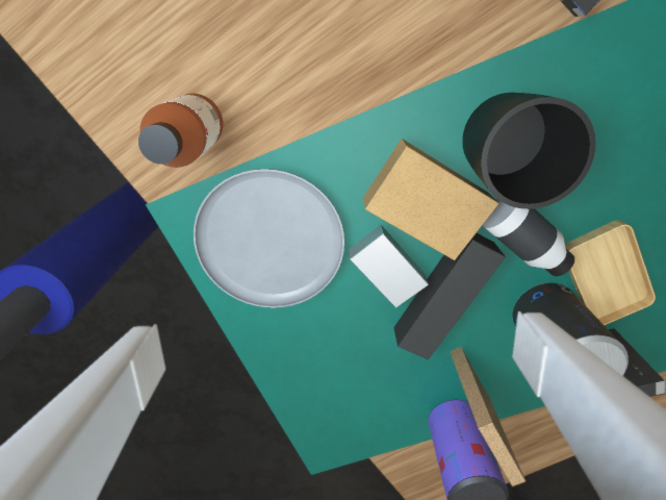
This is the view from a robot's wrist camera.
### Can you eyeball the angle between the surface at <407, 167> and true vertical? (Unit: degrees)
90

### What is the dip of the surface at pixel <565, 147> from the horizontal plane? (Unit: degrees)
87

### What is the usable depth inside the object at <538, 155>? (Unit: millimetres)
78

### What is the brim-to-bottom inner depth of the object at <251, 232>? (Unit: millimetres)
11

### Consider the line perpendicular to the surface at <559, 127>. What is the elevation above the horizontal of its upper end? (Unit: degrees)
4

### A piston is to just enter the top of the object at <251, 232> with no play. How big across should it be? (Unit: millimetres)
156

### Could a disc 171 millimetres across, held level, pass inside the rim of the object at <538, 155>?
no

